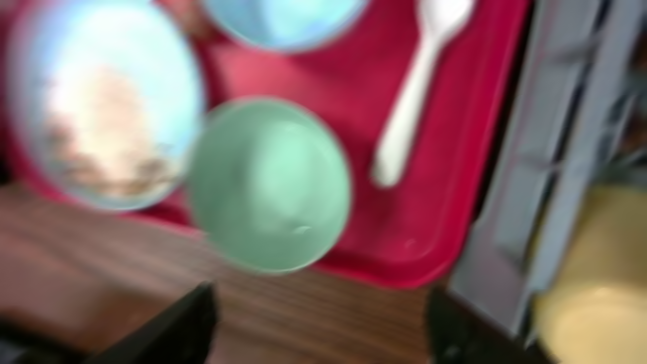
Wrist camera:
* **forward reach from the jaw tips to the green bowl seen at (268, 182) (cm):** 17.0
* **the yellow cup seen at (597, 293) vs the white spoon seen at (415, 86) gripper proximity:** yellow cup
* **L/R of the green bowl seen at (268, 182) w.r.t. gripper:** left
